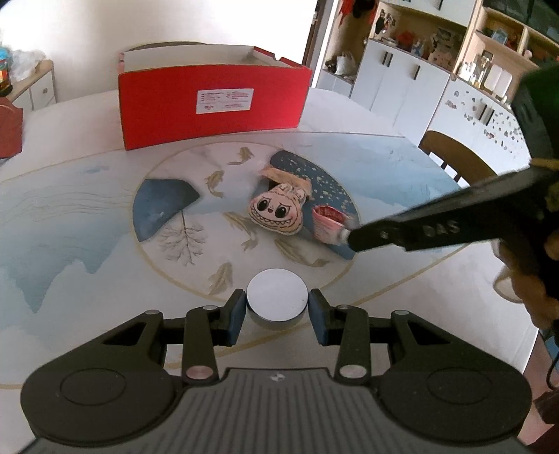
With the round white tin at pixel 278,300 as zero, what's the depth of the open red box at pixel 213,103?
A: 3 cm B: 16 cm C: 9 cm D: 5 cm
B
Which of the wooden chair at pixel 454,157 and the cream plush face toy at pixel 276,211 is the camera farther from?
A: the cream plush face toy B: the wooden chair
B
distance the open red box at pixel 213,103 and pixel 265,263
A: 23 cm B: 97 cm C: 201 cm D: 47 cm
A
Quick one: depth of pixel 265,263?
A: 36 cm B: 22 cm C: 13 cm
B
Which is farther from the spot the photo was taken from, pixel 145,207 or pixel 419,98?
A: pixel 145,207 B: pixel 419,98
B
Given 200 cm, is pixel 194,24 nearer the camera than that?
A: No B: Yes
B
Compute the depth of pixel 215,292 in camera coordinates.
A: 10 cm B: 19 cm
B
